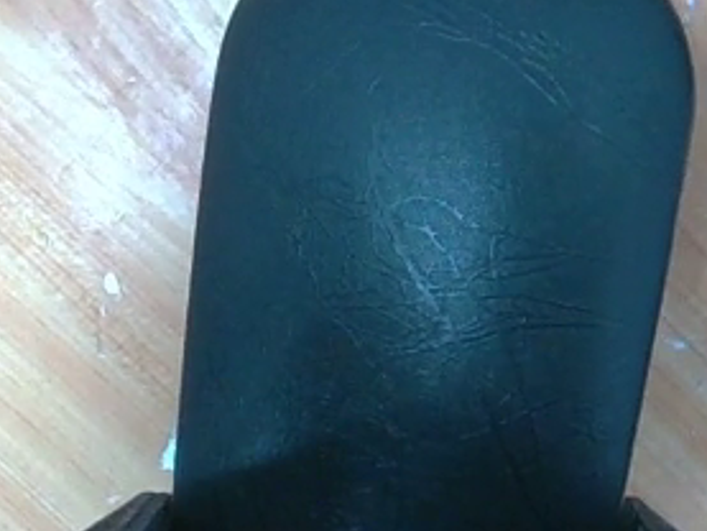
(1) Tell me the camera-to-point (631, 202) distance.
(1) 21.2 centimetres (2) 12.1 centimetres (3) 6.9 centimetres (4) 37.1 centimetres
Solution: (2) 12.1 centimetres
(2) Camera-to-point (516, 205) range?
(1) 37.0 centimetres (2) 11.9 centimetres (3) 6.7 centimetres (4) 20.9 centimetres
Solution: (2) 11.9 centimetres
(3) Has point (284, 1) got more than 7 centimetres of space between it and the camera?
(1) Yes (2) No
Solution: (1) Yes
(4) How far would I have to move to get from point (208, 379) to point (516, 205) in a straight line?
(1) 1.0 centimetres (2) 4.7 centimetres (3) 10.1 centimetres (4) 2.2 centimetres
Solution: (2) 4.7 centimetres
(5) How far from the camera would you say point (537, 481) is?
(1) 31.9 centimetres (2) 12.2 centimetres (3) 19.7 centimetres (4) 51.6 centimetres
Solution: (2) 12.2 centimetres
